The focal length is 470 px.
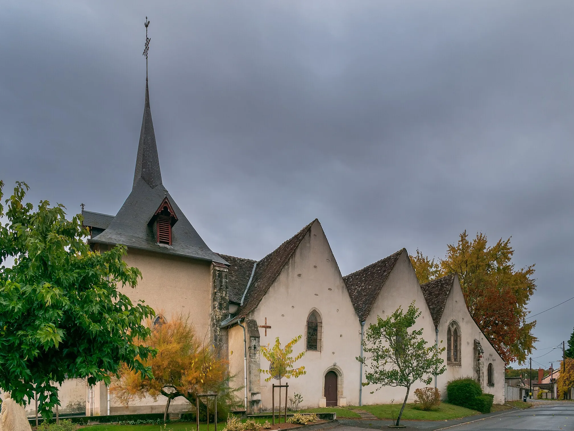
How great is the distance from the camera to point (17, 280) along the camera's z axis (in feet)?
29.3

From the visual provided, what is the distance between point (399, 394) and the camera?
30670mm

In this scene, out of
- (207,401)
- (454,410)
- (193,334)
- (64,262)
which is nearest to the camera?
(64,262)

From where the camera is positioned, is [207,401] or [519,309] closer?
[207,401]

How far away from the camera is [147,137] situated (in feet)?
107

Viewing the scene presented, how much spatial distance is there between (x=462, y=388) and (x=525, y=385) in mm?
42713

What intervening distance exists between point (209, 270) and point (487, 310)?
80.1ft

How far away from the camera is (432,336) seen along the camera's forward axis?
3297cm

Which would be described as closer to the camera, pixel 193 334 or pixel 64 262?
pixel 64 262

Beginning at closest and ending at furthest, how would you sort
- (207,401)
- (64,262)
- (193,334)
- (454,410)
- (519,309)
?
(64,262)
(207,401)
(193,334)
(454,410)
(519,309)

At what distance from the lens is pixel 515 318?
131 ft

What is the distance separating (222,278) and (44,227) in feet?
60.7

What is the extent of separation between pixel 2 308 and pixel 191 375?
40.3ft

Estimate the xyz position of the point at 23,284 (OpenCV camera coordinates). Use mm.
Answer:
(-5000, 1302, 8867)

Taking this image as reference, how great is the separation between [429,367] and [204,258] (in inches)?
544

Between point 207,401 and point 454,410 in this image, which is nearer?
point 207,401

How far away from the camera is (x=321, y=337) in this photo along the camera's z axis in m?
28.0

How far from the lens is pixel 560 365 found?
239 feet

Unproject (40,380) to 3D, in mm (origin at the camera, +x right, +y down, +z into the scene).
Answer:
(-4867, 3255, 9218)

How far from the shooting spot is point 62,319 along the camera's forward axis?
30.4 ft

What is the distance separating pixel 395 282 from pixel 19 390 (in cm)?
2631

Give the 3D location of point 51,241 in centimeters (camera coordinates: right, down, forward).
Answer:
(-465, 51, 923)

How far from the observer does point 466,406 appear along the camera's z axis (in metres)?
30.9
